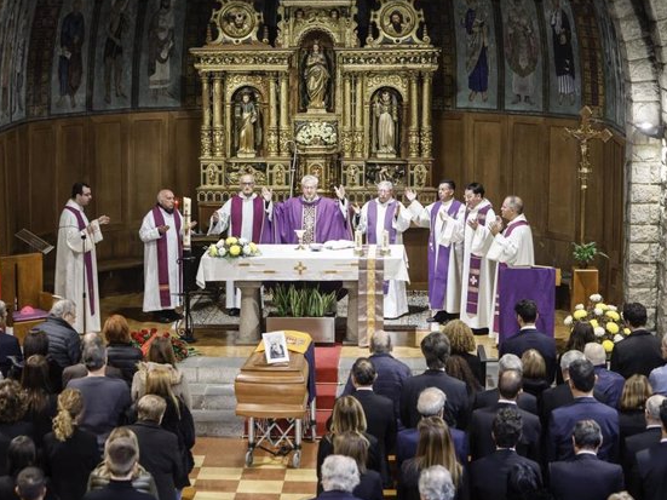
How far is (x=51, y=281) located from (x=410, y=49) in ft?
19.7

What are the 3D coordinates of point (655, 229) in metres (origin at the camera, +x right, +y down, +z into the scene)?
(3.60, -0.23, 15.98)

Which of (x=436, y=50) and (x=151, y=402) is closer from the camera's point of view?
(x=151, y=402)

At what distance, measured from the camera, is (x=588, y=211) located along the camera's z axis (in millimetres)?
19124

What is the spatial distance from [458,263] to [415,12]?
14.1ft

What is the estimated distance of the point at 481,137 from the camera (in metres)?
20.8

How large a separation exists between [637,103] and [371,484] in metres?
7.98

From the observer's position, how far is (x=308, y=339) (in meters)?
13.9

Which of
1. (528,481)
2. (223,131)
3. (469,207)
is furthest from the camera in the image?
(223,131)

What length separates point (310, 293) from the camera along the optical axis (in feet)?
53.8

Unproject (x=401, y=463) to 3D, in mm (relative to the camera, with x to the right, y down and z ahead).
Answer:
(473, 1487, 9962)

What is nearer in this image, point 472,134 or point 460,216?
point 460,216

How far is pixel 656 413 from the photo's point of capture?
960cm

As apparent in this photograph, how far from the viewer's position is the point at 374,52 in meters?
20.1

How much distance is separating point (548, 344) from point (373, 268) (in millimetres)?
4288

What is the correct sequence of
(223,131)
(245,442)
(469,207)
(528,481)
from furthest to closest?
1. (223,131)
2. (469,207)
3. (245,442)
4. (528,481)

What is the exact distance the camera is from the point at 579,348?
12.0 m

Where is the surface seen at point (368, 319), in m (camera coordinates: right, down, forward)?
(0.40, 0.79, 16.24)

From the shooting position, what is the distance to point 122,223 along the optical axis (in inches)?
826

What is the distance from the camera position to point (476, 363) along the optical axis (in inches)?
465

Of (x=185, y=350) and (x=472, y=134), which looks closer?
(x=185, y=350)

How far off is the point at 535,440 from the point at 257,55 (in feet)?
36.9

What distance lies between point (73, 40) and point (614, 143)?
7.66 m
